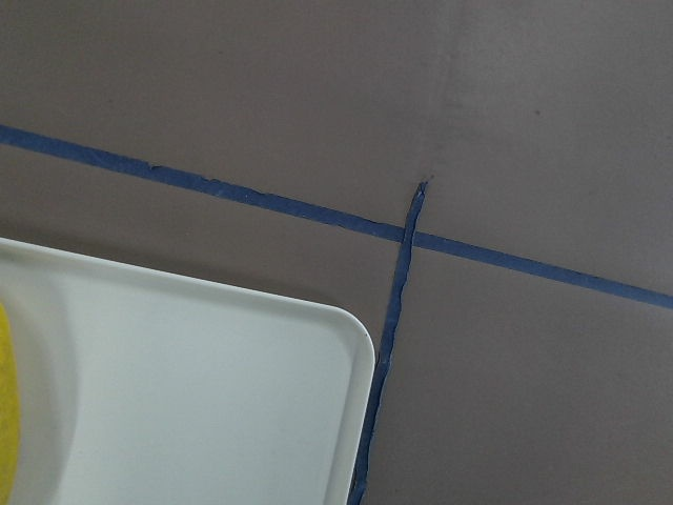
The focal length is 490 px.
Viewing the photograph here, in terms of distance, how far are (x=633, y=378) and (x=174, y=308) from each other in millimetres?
339

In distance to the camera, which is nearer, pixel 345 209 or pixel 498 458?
pixel 345 209

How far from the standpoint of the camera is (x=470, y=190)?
34.0 cm

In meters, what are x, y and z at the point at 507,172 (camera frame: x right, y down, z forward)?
(0.121, -0.059, 0.348)

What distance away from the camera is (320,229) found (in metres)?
0.313

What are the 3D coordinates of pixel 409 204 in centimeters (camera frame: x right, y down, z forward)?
(4.9, -3.4, 32.9)

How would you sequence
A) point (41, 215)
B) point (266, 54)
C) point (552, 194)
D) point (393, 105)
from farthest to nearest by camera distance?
point (552, 194) → point (393, 105) → point (266, 54) → point (41, 215)

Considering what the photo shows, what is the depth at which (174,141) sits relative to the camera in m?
0.292

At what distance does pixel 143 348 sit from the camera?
283 millimetres

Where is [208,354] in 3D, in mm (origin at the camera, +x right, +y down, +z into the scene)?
(-77, 59, 292)

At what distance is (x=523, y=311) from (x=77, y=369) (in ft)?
0.950

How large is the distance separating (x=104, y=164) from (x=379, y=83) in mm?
178

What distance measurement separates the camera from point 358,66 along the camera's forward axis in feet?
1.055

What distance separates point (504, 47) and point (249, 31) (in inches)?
7.07

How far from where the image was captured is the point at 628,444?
0.370 m

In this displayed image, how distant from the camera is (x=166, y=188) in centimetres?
29.0

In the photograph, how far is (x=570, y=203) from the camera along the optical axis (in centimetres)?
36.0

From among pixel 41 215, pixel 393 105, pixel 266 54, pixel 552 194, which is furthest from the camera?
pixel 552 194

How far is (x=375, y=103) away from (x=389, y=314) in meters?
0.140

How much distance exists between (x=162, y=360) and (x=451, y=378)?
0.617ft

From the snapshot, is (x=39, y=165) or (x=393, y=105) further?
(x=393, y=105)

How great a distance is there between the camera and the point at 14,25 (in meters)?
0.272

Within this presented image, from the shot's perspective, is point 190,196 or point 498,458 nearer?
point 190,196
